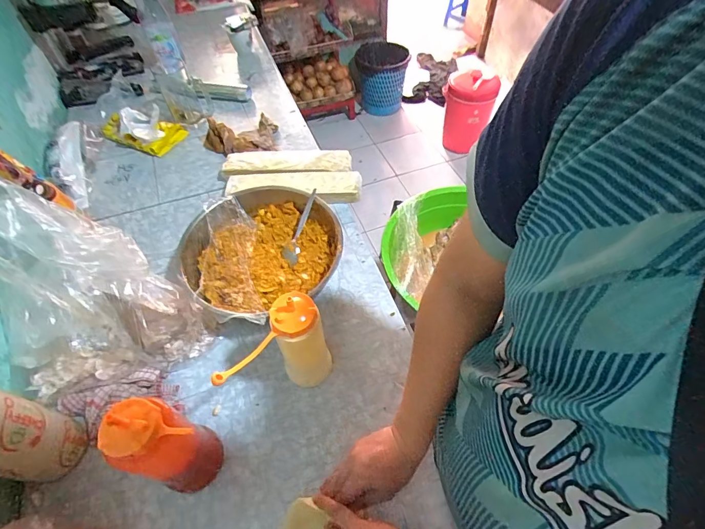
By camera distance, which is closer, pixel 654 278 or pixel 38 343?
pixel 654 278

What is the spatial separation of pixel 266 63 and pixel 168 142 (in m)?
0.486

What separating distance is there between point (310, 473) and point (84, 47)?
1.584 m

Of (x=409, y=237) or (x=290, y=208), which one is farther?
(x=409, y=237)

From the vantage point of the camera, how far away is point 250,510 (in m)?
0.529

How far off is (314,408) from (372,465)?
16.4 centimetres

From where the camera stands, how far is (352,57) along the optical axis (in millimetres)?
2014

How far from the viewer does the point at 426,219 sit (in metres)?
1.040

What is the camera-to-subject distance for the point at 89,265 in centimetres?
52.4

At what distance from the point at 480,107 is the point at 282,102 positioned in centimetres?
109.4

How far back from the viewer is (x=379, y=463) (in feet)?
1.542

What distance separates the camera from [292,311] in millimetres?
489

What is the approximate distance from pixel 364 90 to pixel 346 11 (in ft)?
1.317

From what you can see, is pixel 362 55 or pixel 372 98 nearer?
pixel 362 55

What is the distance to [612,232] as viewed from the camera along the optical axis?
18.4 cm

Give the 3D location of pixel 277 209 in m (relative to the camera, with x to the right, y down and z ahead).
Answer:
(-0.155, -0.115, 0.793)

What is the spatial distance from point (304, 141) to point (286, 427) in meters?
0.708

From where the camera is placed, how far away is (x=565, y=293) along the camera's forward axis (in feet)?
0.676

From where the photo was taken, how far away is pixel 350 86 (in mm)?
2160

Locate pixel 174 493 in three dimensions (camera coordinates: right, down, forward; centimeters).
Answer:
(-25.3, 32.5, 54.3)

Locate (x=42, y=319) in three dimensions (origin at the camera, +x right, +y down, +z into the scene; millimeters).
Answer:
(-467, 83, 575)

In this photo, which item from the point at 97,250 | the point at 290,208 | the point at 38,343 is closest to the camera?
the point at 97,250

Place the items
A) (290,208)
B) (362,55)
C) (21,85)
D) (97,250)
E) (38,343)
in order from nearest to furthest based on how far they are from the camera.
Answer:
(97,250) → (38,343) → (290,208) → (21,85) → (362,55)
